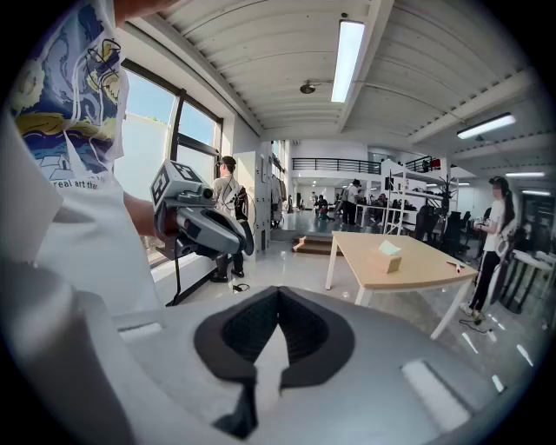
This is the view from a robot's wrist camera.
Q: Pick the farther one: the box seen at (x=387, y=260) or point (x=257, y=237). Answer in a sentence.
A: It's point (x=257, y=237).
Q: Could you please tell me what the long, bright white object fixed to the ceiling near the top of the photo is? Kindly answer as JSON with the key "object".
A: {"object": "ceiling light"}
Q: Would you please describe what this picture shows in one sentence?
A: A fisheye view from a gripper camera shows a bright, open indoor workspace with a light wooden-topped table, a person in a white shirt close by on the left holding a grey device, and several other people standing in the background.
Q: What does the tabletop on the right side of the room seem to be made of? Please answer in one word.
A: Wood
